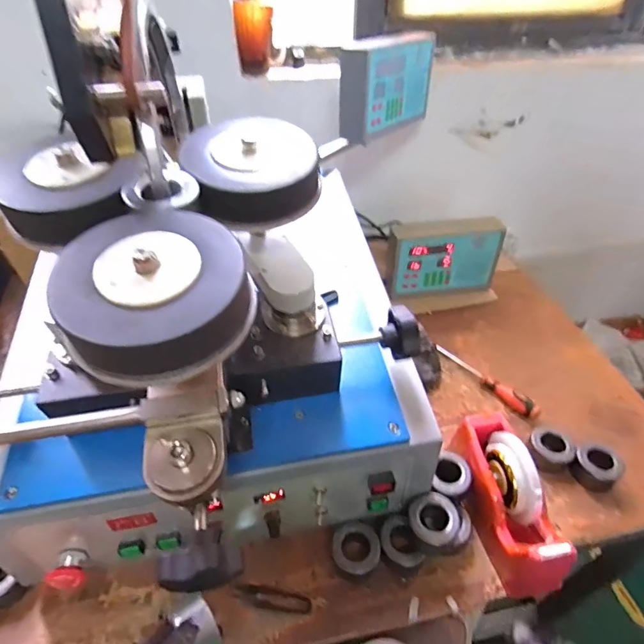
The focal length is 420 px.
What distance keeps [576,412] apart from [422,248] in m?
0.391

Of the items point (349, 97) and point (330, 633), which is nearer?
point (330, 633)

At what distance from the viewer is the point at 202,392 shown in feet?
1.179

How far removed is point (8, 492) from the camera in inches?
16.39

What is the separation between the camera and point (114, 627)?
49.2cm

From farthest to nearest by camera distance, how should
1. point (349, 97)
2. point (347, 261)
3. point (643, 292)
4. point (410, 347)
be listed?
point (643, 292) > point (349, 97) > point (347, 261) > point (410, 347)

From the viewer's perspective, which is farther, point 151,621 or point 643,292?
point 643,292

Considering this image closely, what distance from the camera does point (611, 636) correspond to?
1.035 meters

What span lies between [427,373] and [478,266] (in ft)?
0.943

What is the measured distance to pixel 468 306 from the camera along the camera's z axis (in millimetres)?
897

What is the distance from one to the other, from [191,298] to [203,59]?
2.297 ft

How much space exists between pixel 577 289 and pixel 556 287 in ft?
0.221

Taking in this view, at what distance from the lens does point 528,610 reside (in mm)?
981

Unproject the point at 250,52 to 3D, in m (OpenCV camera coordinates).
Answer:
(-0.135, -0.512, 0.805)

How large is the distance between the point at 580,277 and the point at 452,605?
1.380m

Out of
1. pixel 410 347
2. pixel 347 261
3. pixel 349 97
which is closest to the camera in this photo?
pixel 410 347

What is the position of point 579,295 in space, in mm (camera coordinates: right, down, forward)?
(951, -98, 1561)

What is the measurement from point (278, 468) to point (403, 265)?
0.529 m

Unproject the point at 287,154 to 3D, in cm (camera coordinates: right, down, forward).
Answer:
(-3.3, -15.8, 39.8)

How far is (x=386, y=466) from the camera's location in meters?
0.485

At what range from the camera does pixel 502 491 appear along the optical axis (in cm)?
53.1

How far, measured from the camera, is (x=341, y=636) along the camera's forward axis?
0.487 meters

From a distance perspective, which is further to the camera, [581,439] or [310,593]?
[581,439]
